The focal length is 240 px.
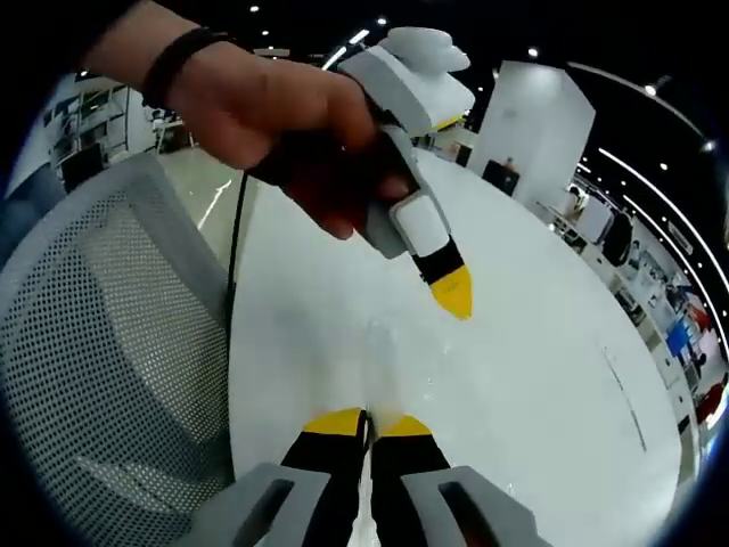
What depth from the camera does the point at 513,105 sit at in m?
1.514

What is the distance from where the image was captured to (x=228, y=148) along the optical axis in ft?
0.308

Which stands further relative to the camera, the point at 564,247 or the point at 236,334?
the point at 564,247

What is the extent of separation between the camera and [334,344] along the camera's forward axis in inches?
7.78

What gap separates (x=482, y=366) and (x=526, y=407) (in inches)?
2.82

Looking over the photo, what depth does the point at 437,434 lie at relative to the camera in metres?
0.156

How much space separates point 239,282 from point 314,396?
138 millimetres

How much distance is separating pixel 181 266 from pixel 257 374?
0.407 feet

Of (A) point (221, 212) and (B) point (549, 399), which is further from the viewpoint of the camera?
(A) point (221, 212)

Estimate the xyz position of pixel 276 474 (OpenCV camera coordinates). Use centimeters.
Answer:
(-2.5, 5.2, 4.8)

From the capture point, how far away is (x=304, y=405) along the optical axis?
153 mm

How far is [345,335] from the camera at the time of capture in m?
0.208

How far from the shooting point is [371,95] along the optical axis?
94 millimetres

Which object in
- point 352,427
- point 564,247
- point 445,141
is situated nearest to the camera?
point 352,427

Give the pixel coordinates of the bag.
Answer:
(393,365)

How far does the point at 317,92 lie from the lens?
0.279 ft

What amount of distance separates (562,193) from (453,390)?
251.0 cm

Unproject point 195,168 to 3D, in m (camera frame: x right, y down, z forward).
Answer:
(-2.148, -1.505, 2.178)
